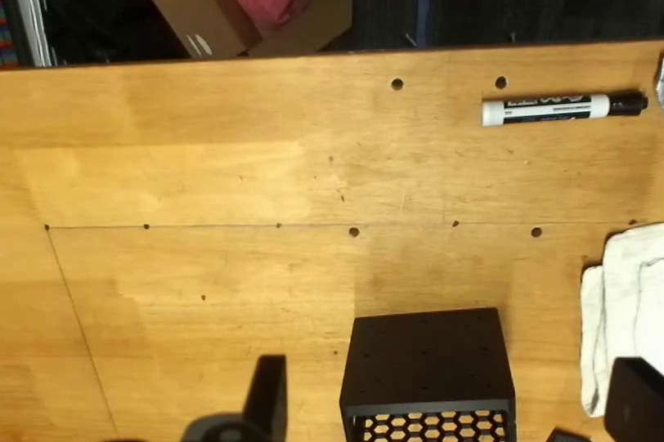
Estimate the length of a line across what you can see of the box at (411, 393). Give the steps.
Real size ≈ 13.4 cm
Opposite edges: (340, 395), (513, 391)
Apparent size = √((513 - 340)² + (395 - 391)²) = 173 px
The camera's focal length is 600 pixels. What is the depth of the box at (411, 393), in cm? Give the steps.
Distance = focal length × real size / apparent size = 600 × 13.4 / 173 = 46.5 cm
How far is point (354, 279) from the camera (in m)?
0.57
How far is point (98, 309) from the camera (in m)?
0.63
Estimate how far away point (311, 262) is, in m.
0.56
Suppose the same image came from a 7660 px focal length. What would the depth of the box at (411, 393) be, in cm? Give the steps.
Distance = focal length × real size / apparent size = 7660 × 13.4 / 173 = 593.3 cm
